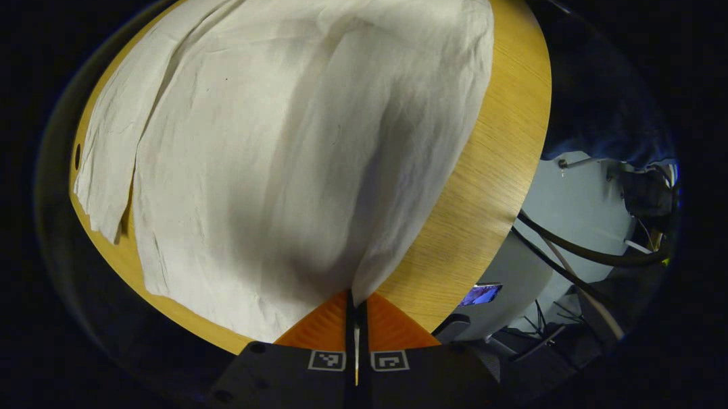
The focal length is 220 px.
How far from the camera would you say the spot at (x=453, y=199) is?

0.127 metres

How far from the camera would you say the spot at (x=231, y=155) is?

0.114 metres

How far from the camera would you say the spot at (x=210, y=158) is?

0.114 metres

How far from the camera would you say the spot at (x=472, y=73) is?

0.101 metres

